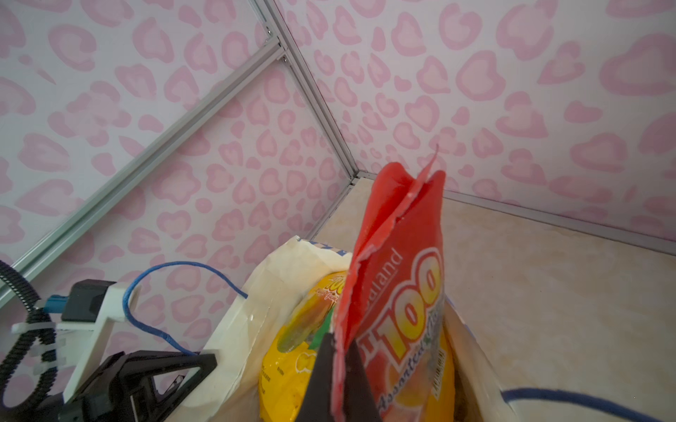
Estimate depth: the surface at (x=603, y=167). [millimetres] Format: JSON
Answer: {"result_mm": 338}
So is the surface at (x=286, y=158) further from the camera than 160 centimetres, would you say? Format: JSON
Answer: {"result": false}
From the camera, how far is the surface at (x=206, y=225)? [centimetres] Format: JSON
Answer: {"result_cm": 56.9}
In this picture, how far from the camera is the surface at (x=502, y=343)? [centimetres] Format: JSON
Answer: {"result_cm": 35.1}
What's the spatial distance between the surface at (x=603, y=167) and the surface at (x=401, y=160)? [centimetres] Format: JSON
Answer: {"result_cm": 36.0}
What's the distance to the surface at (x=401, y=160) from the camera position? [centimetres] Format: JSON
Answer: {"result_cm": 62.2}
